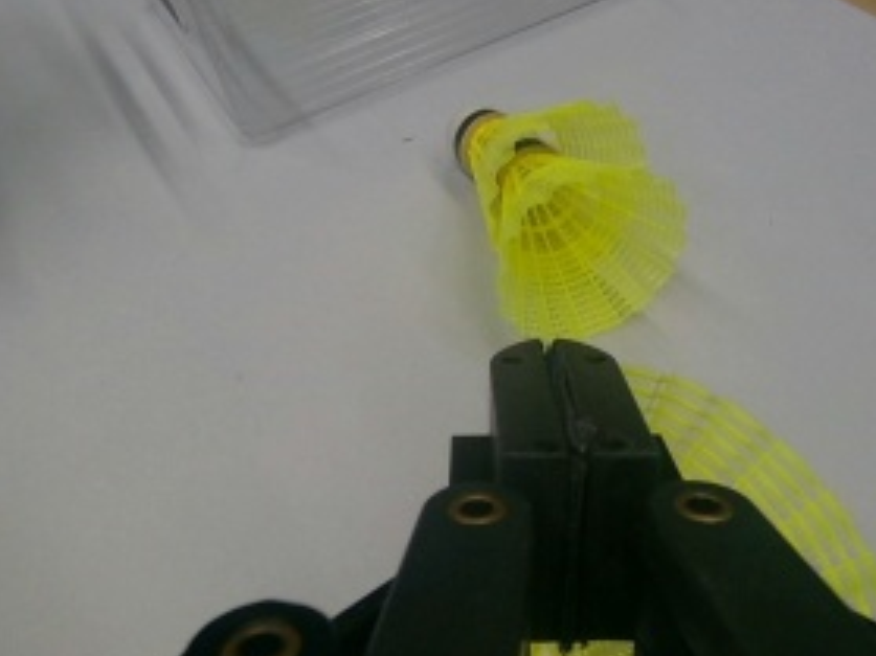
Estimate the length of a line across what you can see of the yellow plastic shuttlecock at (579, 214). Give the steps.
Real size ≈ 7.6 cm
Edges: (550, 111), (611, 325)
Apparent size = √((611 - 550)² + (325 - 111)²) = 223 px
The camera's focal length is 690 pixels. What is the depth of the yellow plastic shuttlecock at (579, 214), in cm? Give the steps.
Depth = focal length × real size / apparent size = 690 × 7.6 / 223 = 23.5 cm
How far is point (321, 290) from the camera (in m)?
0.254
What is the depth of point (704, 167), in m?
0.285
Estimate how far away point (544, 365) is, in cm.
11.5
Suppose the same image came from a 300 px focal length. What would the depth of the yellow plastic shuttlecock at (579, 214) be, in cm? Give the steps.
Depth = focal length × real size / apparent size = 300 × 7.6 / 223 = 10.2 cm
